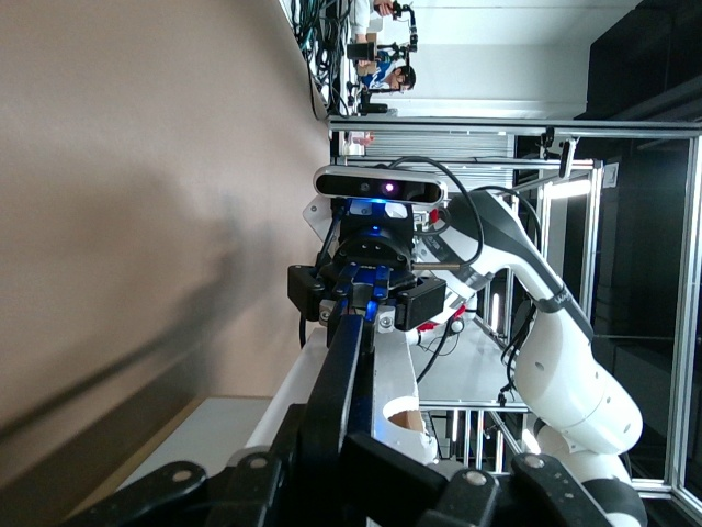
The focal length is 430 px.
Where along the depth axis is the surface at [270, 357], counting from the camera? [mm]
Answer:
I'd estimate 673mm.
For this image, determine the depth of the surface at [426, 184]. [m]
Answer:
0.342m from the camera.
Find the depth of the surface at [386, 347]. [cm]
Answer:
Around 26.6cm.
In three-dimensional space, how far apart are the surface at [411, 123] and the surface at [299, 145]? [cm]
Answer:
55.2cm or so.
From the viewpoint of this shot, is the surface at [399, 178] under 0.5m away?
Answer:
Yes.
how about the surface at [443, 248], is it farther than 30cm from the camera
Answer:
Yes.
